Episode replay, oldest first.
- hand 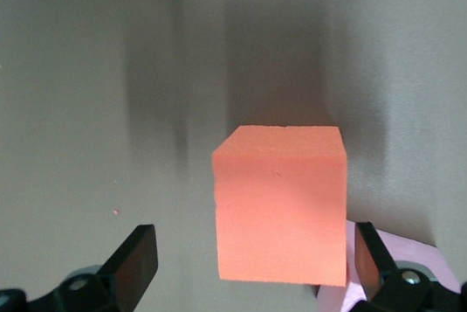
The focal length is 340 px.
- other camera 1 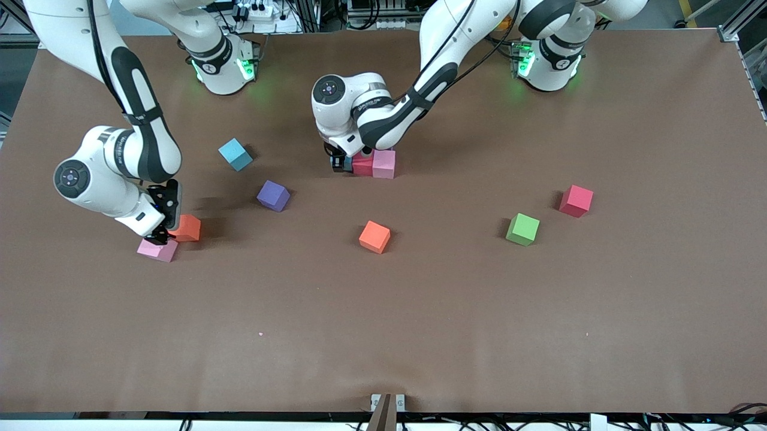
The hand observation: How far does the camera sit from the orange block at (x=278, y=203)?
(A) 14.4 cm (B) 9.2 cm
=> A
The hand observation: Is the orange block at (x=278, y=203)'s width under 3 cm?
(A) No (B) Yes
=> A
